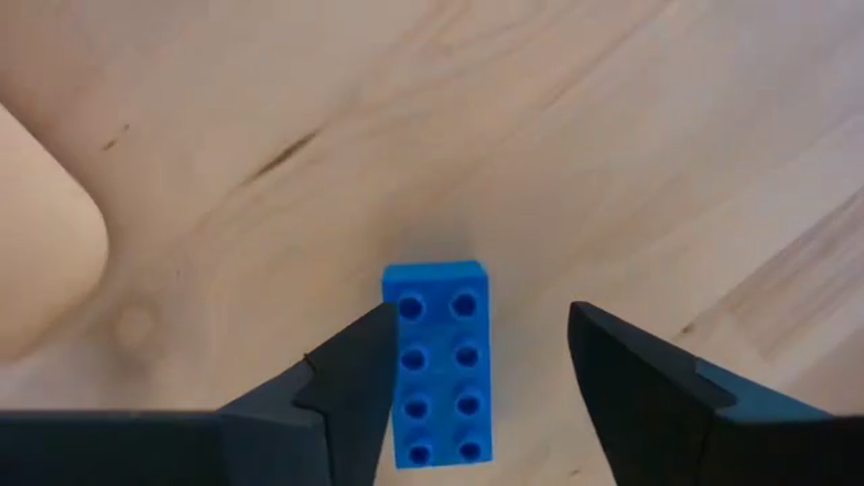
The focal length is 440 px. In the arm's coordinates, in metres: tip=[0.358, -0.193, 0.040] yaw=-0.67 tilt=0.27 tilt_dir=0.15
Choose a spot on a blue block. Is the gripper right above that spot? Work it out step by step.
Blue block: pixel (436, 290)
Where the gripper would land: (459, 303)
Gap right in the image ~ -0.007 m
Gap up in the image ~ 0.004 m
Image right, in the arm's axes = (cos(yaw), sin(yaw)) = (cos(-0.67), sin(-0.67)) = (0.784, -0.621)
Image up, in the arm's axes = (-sin(yaw), cos(yaw)) = (0.621, 0.784)
Move = gap right * image right + gap up * image up = -0.007 * (0.784, -0.621) + 0.004 * (0.621, 0.784) = (-0.003, 0.007) m
Goal = tip + move = (0.358, -0.193) + (-0.003, 0.007) = (0.355, -0.186) m
Distance to move = sqrt((-0.003)**2 + 0.007**2) = 0.008 m
Lined up (within 0.02 m)? 0.008 < 0.02, so yes
